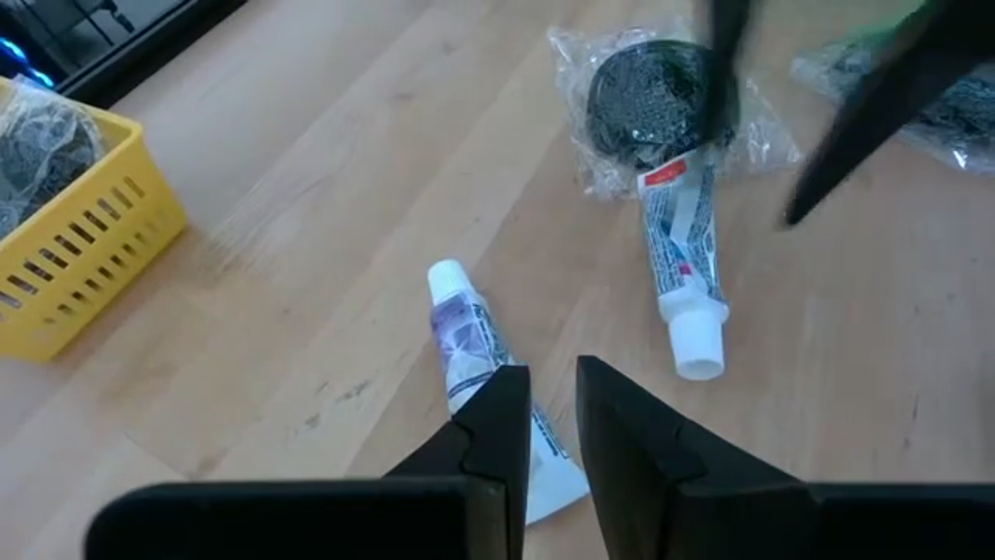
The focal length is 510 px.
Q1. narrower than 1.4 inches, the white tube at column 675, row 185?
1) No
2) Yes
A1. 2)

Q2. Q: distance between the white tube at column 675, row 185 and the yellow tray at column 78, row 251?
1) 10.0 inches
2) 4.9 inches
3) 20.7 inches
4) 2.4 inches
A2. 1)

